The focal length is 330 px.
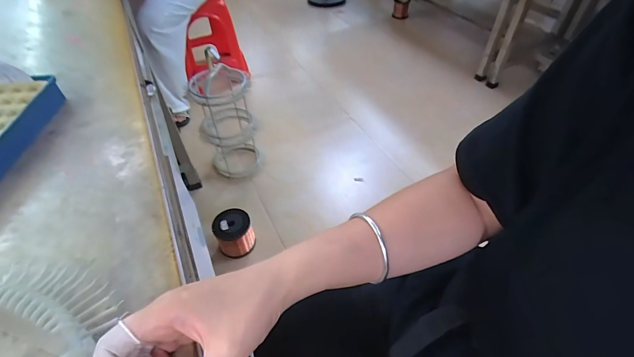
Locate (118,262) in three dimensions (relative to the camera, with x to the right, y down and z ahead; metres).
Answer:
(-0.183, 0.077, 0.300)

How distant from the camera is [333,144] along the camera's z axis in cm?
147.5

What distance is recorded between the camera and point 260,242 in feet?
3.949

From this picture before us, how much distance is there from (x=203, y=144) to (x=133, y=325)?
1.363 metres

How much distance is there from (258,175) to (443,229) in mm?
1232

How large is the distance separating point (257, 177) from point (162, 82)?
2.800 ft

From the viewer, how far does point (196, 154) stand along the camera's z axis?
1501mm

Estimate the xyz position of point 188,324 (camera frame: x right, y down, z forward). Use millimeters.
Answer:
(-81, 92, 206)

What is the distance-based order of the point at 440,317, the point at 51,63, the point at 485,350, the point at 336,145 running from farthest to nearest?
the point at 336,145
the point at 51,63
the point at 440,317
the point at 485,350

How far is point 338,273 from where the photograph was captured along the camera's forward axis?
260mm

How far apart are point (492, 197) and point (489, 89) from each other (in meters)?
1.658

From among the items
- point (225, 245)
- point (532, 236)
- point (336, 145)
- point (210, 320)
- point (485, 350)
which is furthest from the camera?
point (336, 145)

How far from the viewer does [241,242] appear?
3.671 ft

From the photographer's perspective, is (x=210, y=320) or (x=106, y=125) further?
(x=106, y=125)

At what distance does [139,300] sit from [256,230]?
931 mm

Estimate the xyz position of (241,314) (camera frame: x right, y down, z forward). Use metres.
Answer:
(-0.049, 0.089, 0.214)

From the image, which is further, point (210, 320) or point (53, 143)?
point (53, 143)

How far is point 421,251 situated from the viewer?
0.288m

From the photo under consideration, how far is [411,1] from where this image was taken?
1941mm

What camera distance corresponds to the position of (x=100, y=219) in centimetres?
33.4

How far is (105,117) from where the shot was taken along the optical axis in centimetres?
46.5

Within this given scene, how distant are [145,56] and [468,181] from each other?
1793mm

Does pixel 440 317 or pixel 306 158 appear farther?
pixel 306 158
